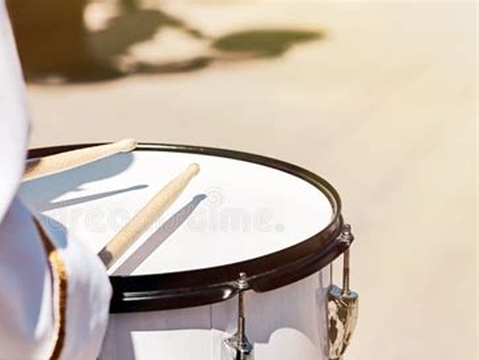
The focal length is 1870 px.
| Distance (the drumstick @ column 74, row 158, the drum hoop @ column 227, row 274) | 0.32 m |
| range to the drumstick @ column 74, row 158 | 1.94 m |
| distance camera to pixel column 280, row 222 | 1.91 m |
